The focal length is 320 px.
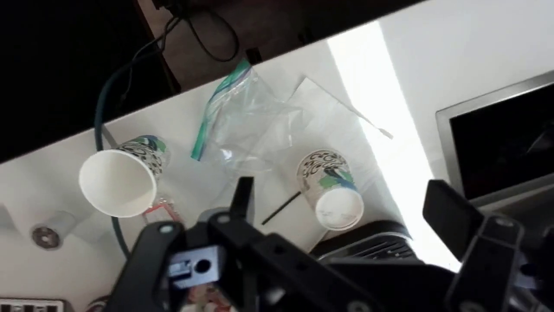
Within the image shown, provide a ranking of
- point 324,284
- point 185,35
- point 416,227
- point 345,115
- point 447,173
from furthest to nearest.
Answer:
point 185,35, point 416,227, point 447,173, point 345,115, point 324,284

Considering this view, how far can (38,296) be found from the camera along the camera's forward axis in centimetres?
58.0

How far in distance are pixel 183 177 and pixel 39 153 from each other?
21.6 cm

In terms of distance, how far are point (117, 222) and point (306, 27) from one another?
103.0cm

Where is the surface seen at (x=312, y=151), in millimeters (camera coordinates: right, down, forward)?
(50, -11, 485)

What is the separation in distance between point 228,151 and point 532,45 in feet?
1.425

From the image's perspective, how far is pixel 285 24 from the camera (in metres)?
1.234

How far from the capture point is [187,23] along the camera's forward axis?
3.982ft

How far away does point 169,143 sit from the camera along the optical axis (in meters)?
0.476

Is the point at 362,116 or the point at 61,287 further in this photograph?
the point at 61,287

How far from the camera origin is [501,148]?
19.12 inches

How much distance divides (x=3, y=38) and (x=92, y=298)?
116.0 centimetres

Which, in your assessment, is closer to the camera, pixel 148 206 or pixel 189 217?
pixel 148 206

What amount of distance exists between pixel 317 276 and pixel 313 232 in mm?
473

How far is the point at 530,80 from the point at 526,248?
455 mm

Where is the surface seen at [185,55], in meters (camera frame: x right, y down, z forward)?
(-0.370, -0.406, 1.256)

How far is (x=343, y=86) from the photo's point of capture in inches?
17.85

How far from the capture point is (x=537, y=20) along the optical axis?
16.60 inches

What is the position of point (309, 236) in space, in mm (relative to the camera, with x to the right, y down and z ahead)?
(51, 134, 542)

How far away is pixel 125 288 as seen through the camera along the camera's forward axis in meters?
0.083

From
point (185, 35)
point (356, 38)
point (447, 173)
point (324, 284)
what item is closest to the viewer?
point (324, 284)

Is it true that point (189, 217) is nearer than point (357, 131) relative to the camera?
No

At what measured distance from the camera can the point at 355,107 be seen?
464mm
